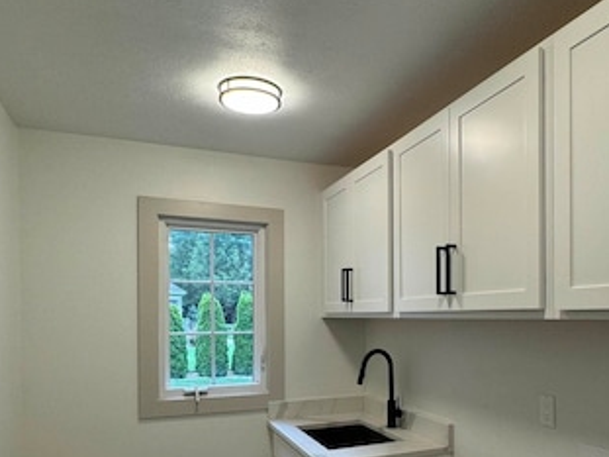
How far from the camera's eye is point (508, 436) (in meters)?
1.71

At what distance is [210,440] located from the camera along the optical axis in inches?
105

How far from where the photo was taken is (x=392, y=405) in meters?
2.44

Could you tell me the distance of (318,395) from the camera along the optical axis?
113 inches

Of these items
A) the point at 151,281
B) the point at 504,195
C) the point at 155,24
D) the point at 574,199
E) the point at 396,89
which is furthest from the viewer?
the point at 151,281

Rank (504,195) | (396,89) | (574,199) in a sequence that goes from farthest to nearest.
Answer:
(396,89) → (504,195) → (574,199)

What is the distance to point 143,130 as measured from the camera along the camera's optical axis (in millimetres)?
2709

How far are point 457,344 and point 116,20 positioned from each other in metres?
1.75

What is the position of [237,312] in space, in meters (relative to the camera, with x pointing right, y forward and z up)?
(-0.37, 2.94, -0.53)

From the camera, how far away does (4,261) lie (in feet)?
7.69

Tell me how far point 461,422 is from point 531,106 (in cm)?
137

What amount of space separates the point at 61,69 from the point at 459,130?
1.49 meters

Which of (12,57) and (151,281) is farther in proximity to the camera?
(151,281)

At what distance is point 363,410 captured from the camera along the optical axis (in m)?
2.89

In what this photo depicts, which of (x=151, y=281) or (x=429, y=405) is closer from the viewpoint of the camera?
(x=429, y=405)

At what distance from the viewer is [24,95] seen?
7.72ft

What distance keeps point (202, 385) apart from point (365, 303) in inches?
44.4

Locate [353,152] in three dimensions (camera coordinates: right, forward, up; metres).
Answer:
(0.32, 2.93, 0.40)

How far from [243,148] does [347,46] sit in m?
1.22

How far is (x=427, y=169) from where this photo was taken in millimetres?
1899

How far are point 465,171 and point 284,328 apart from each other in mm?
1604

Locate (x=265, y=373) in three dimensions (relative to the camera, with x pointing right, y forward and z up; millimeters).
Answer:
(-209, 2819, -876)

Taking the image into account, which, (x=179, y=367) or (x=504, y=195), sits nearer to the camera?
(x=504, y=195)
